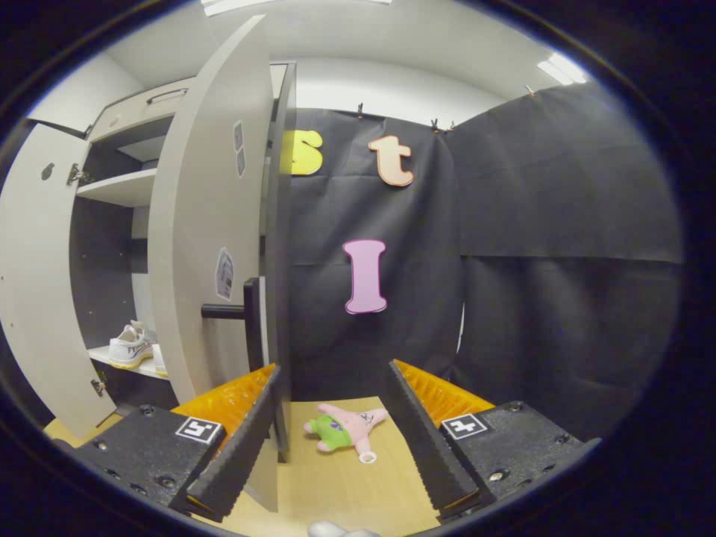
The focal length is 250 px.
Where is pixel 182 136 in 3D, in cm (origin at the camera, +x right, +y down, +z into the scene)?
(-9.7, -9.0, 8.9)

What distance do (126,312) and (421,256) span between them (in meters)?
1.045

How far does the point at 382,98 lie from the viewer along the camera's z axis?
892 mm

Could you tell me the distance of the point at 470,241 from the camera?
926mm

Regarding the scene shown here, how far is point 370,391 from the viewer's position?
905 millimetres

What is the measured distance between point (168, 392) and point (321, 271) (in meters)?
0.691

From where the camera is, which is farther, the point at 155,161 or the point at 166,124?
the point at 155,161

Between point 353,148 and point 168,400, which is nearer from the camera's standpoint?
point 168,400

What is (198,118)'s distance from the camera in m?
0.093

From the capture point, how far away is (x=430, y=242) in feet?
3.085

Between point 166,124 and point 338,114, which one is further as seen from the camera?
point 338,114

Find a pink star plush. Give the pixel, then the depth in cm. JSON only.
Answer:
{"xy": [343, 430], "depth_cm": 49.4}

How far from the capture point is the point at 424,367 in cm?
96.2

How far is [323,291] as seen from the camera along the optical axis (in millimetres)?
841

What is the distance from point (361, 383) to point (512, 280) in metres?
0.760

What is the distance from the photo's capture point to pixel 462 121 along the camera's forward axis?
993mm

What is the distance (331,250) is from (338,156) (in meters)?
0.428

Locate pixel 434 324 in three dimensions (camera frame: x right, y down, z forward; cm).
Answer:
(33.1, 26.3, 95.9)
